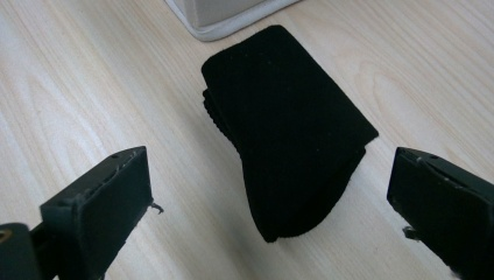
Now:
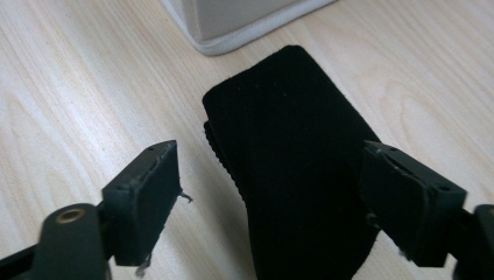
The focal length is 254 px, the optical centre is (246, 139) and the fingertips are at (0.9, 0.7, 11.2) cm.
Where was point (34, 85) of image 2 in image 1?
[52, 68]
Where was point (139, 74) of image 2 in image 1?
[144, 57]
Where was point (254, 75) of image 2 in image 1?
[244, 47]
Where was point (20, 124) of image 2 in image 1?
[41, 101]
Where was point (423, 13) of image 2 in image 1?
[389, 4]
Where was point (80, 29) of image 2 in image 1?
[92, 21]
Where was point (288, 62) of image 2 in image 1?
[272, 37]
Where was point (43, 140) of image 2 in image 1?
[62, 115]
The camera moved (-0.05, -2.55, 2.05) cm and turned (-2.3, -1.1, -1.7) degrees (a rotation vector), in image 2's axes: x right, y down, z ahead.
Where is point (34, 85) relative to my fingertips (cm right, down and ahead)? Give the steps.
In image 1: (52, 68)
Lens distortion: small
With the camera's turn undone = (52, 68) rotated by (2.3, 1.1, 1.7) degrees = (60, 52)
Parallax in y = 52 - 85 = -33 px
Pixels from centre = 52 - 139 = -87 px
Depth = (focal length * move down - pixels from centre * move ahead) / parallax = (254 * (-2.55) - (-87) * 2.05) / (-33) = (-647.7 - (-178.35)) / (-33) = -469.35 / (-33) = 14.2 cm
Right of the camera = (x - centre x) * depth / focal length = (34 - 246) * 14.2 / 254 = -11.9 cm
Down from the camera = (y - centre y) * depth / focal length = (85 - 139) * 14.2 / 254 = -3.0 cm
Offset = (right, down, depth) - fingertips = (-11.9, -3.0, 14.2) - (0.9, 0.7, 11.2) = (-12.8, -3.7, 3.0) cm
If I closed now, would that point be between the fingertips? no
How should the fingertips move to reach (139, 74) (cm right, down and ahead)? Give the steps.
In image 1: (144, 57)
Lens distortion: small
With the camera's turn undone = (144, 57) rotated by (2.3, 1.1, 1.7) degrees = (151, 43)
Parallax in y = 43 - 74 = -31 px
Pixels from centre = 43 - 139 = -96 px
Depth = (focal length * move down - pixels from centre * move ahead) / parallax = (254 * (-2.55) - (-96) * 2.05) / (-31) = (-647.7 - (-196.8)) / (-31) = -450.9 / (-31) = 14.5 cm
Right of the camera = (x - centre x) * depth / focal length = (139 - 246) * 14.5 / 254 = -6.1 cm
Down from the camera = (y - centre y) * depth / focal length = (74 - 139) * 14.5 / 254 = -3.7 cm
Offset = (right, down, depth) - fingertips = (-6.1, -3.7, 14.5) - (0.9, 0.7, 11.2) = (-7.0, -4.4, 3.3) cm
If I closed now, would that point be between the fingertips? no
